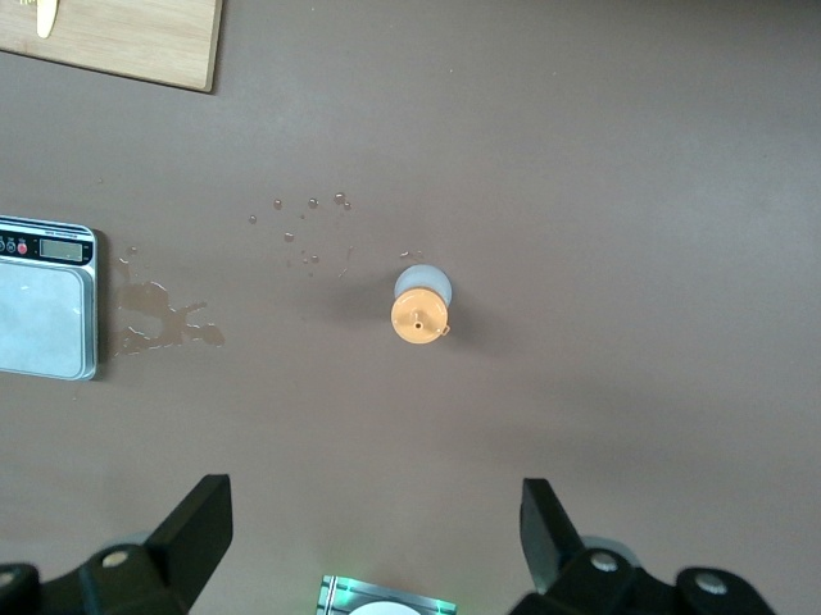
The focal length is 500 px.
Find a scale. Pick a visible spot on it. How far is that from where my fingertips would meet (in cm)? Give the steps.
Where the fingertips would meet: at (381, 490), depth ≈ 16.4 cm
Scale: at (46, 256), depth ≈ 62.1 cm
Forward = object depth − fingertip depth = 62.1 − 16.4 = 45.7 cm
Right of the fingertips ≈ -45.3 cm
Down from the fingertips ≈ -12.7 cm
Straight-line distance = √(forward² + right² + down²) = √(45.7² + (-45.3)² + (-12.7)²) = 65.6 cm
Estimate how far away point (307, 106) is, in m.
0.589
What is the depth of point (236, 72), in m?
0.586
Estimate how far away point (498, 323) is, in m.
0.625
